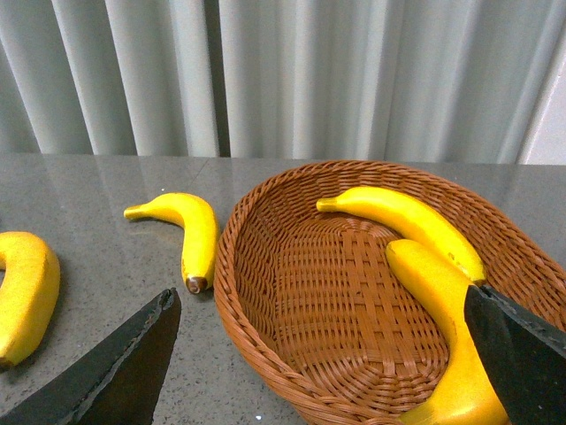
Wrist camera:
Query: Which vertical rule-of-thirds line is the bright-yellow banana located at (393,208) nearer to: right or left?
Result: right
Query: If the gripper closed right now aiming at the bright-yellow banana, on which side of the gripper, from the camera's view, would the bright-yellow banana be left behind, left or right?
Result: right
